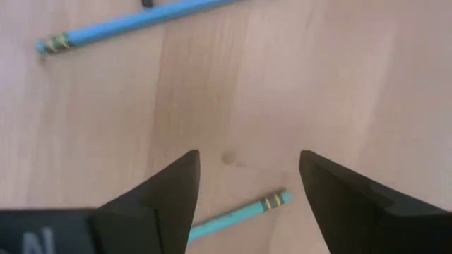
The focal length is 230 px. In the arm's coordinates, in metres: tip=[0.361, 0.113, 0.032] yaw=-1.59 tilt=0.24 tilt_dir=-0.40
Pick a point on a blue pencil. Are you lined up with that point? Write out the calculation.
Blue pencil: at (236, 217)
Spot straight below the gripper: (237, 148)
Error right in the image ~ 0.000 m
Error up in the image ~ -0.049 m
Image right, in the arm's axes = (cos(yaw), sin(yaw)) = (cos(-1.59), sin(-1.59)) = (-0.019, -1.000)
Image up, in the arm's axes = (-sin(yaw), cos(yaw)) = (1.000, -0.019)
Move = error right * image right + error up * image up = 0.000 * (-0.019, -1.000) + (-0.049) * (1.000, -0.019) = (-0.049, 0.001) m
Goal = tip + move = (0.361, 0.113) + (-0.049, 0.001) = (0.312, 0.114) m
Length of the move = sqrt((-0.049)**2 + 0.001**2) = 0.049 m
Lined up (within 0.02 m)? 0.049 >= 0.02, so no
